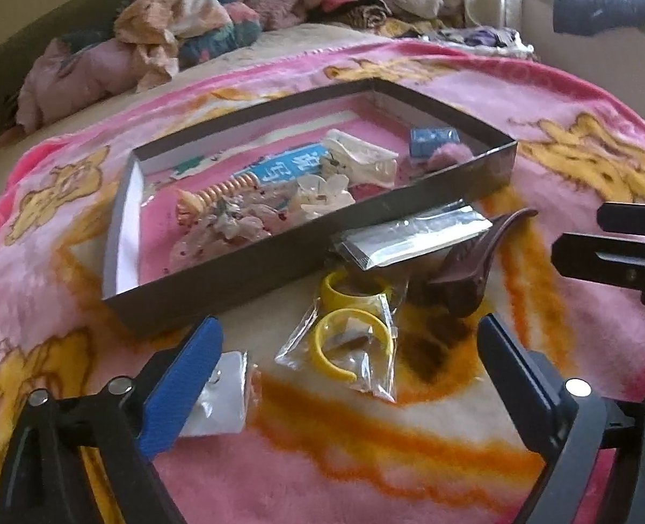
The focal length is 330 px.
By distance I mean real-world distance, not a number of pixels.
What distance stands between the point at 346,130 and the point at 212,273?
236mm

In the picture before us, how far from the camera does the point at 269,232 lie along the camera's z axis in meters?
0.201

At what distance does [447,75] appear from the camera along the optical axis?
0.447m

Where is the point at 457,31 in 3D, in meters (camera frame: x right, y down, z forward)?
(0.665, -1.148, 1.260)

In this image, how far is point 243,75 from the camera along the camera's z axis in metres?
0.582

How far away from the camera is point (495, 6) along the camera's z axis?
117.0 cm

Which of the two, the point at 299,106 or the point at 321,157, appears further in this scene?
the point at 299,106

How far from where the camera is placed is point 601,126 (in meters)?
0.286

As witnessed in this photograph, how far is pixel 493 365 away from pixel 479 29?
1.676 m

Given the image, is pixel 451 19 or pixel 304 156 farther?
pixel 451 19

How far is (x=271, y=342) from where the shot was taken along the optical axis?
0.554 feet

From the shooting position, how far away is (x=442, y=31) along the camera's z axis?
1294 mm

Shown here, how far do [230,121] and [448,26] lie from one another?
5.660ft

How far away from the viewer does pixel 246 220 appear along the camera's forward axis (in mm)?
201

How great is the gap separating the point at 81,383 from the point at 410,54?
0.733m

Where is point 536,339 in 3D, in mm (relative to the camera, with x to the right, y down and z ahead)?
(114, 45, 149)

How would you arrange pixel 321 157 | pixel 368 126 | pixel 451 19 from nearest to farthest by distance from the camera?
pixel 321 157 → pixel 368 126 → pixel 451 19

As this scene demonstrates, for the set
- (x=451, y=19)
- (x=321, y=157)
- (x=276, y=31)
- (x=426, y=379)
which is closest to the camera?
(x=426, y=379)

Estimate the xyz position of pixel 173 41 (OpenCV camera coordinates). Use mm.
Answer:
(-523, -721, 847)

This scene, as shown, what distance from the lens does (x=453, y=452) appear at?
0.119 metres

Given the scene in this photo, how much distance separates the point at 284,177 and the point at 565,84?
461mm

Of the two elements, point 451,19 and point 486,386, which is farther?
point 451,19

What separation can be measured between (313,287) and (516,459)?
14.3cm
